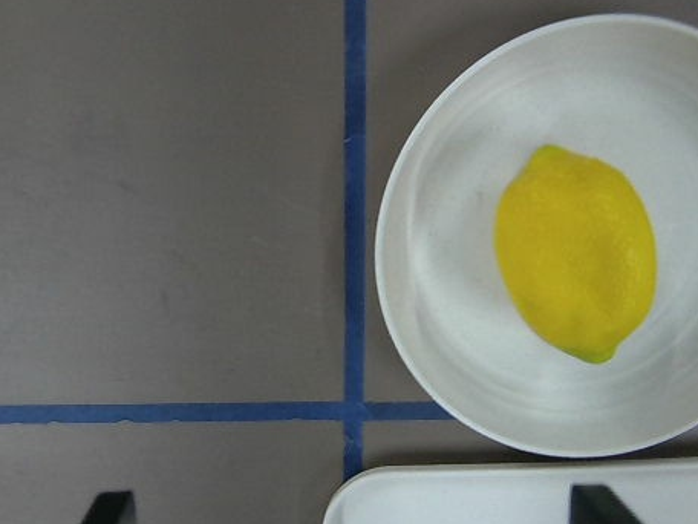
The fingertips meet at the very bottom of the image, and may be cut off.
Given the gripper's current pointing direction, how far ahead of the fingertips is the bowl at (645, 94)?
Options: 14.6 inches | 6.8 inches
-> 6.8 inches
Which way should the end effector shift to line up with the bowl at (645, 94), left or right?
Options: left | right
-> right
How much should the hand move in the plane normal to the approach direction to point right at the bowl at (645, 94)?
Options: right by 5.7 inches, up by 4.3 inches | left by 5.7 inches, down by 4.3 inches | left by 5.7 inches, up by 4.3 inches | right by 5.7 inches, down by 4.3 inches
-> right by 5.7 inches, up by 4.3 inches
